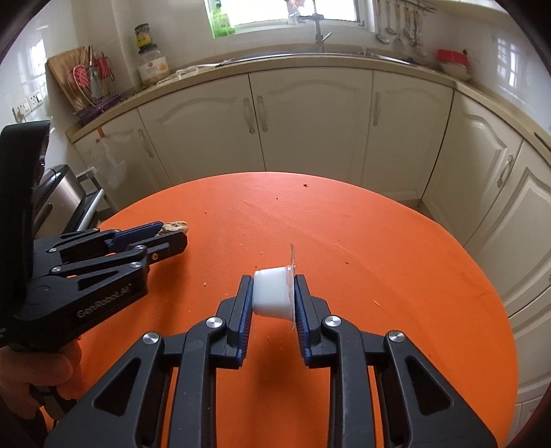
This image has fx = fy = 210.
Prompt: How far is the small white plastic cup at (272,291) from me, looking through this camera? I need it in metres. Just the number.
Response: 0.106

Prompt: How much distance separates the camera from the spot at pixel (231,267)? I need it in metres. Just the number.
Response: 0.166

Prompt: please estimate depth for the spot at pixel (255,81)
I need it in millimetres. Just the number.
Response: 566

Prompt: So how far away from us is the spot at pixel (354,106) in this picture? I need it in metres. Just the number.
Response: 0.619

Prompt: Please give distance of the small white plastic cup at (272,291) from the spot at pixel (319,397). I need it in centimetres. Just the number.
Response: 7.5

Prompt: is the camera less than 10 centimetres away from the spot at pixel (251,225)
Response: no

